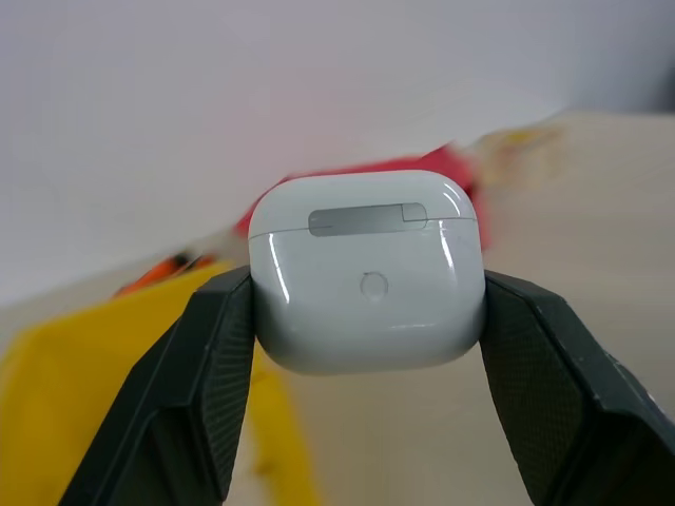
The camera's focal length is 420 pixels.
real distance the spot at pixel x=524, y=349 to the spot at pixel x=203, y=352: 5.5 cm
real distance the spot at pixel x=277, y=359 to the white case at x=366, y=270: 2.8 cm
real distance the spot at pixel x=272, y=338 to the spot at pixel x=215, y=355: 2.6 cm
real distance the spot at pixel x=417, y=326 to the spot at pixel x=556, y=480: 3.6 cm
depth of the spot at pixel x=524, y=349: 7.3 cm
